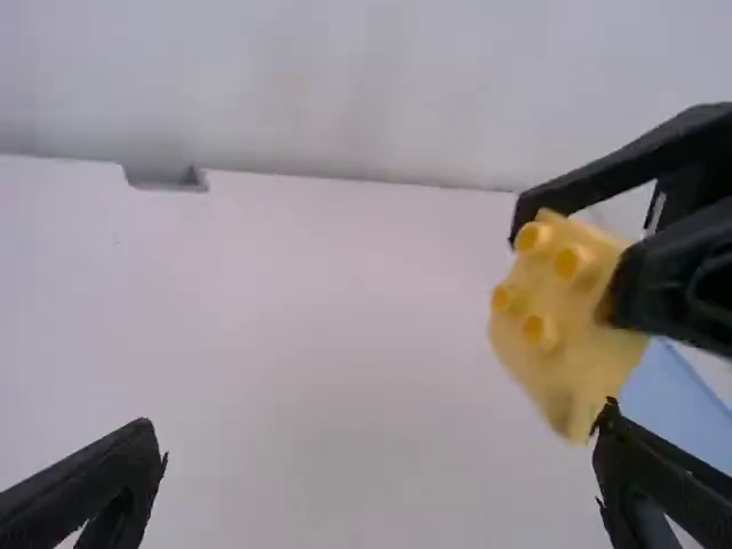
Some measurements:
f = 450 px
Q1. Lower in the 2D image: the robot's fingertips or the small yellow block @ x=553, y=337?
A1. The robot's fingertips

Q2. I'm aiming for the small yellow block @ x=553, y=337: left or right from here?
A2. Right

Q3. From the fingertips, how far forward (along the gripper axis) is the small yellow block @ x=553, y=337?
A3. 1 centimeter

